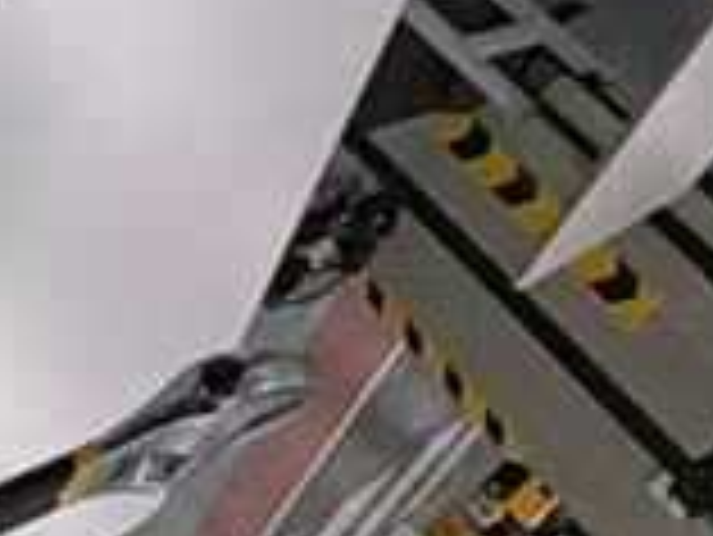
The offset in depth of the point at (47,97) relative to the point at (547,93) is -2.68 metres.
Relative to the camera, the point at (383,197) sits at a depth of 2.86 metres.
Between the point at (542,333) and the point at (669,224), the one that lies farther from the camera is the point at (669,224).
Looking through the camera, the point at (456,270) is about 2.93 metres away.
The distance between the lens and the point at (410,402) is 5.59 metres.
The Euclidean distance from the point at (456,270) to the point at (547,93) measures 0.67 metres.
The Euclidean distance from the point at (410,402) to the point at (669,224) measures 3.27 metres.
